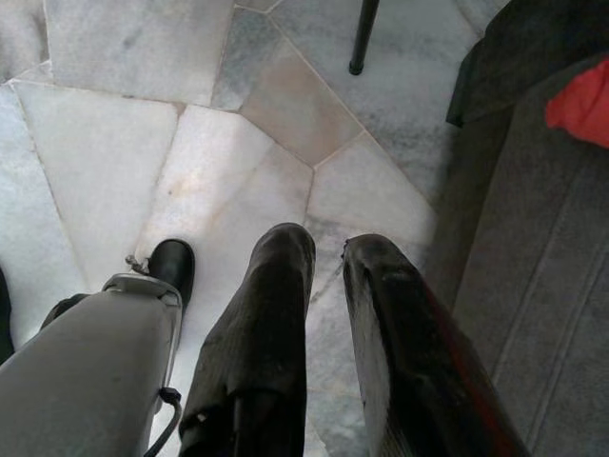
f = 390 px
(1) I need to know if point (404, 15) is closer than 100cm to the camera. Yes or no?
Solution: Yes.
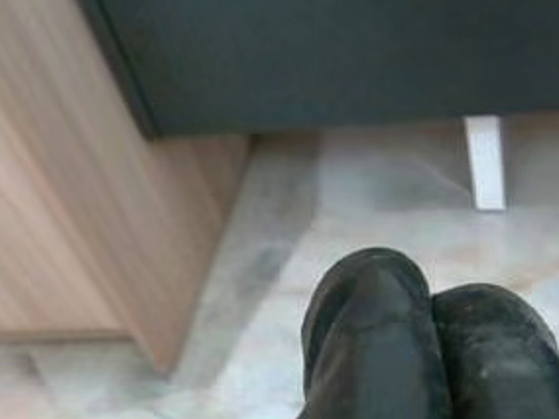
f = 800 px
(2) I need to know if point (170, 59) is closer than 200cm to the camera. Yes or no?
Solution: Yes.
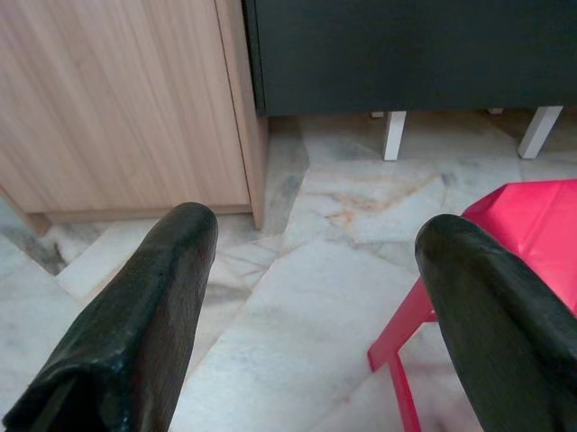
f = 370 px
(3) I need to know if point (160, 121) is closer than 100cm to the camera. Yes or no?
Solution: Yes.
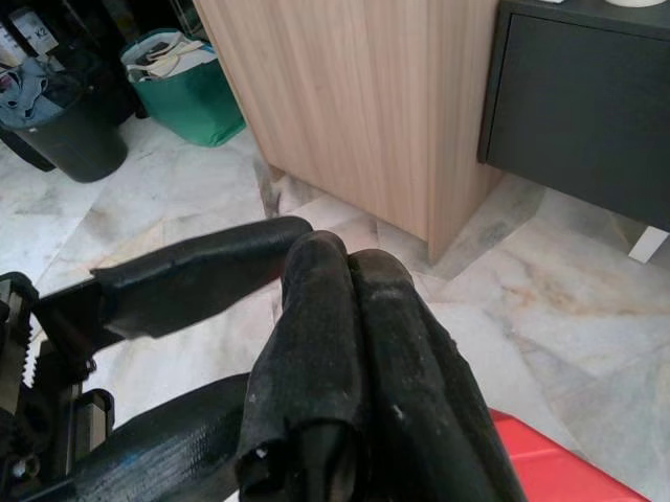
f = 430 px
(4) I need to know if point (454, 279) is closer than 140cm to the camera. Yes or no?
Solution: Yes.
